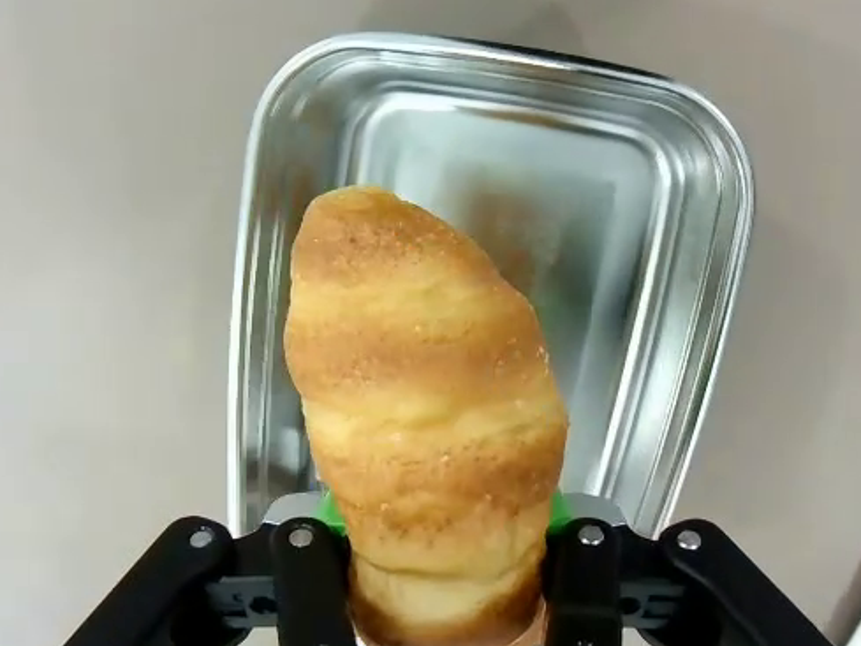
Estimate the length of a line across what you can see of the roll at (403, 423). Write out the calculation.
Real span ≈ 4.2 cm
Edge pixels: (310, 448), (556, 384)
Span in the image = √((556 - 310)² + (448 - 384)²) = 254 px
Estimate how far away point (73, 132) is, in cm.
22.4
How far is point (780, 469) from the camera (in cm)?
20.9
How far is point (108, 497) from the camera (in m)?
0.261
